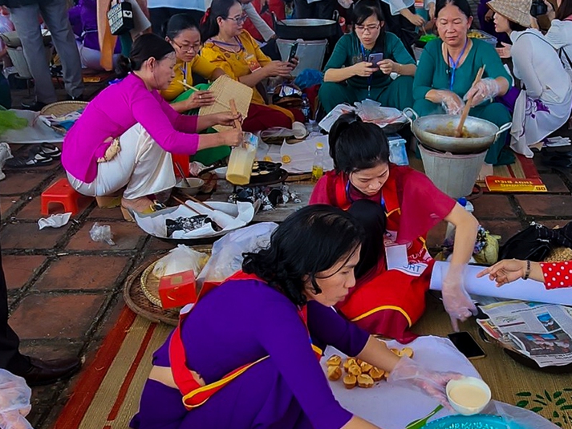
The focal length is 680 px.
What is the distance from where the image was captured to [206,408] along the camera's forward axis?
6.52 ft

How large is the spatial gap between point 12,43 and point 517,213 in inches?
204

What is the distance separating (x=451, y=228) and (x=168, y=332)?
5.11 feet

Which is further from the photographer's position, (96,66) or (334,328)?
(96,66)

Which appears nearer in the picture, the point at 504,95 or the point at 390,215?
the point at 390,215

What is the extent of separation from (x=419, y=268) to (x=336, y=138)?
2.29 ft

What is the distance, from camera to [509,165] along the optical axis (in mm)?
4823

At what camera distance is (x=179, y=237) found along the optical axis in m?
3.81

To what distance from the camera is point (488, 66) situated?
14.3 ft

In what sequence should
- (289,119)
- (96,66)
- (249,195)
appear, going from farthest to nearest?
1. (96,66)
2. (289,119)
3. (249,195)

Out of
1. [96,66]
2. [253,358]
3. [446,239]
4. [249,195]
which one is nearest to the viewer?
[253,358]

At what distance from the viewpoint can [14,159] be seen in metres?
5.23

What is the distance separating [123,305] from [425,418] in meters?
1.69

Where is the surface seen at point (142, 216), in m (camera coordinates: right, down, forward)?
(-0.83, 0.02, 4.00)

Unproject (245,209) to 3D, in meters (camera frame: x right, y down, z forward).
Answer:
(-0.23, -0.02, 3.98)

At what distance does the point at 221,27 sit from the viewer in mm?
5144

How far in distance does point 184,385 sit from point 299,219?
0.61 metres

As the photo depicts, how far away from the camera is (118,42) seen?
721 centimetres

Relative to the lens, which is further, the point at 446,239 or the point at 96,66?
the point at 96,66

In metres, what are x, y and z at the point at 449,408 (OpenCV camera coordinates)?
(0.54, 0.64, 2.16)

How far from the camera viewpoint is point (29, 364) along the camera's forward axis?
2.75 meters

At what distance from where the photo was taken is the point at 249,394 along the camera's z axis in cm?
194

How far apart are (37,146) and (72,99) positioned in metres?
1.12
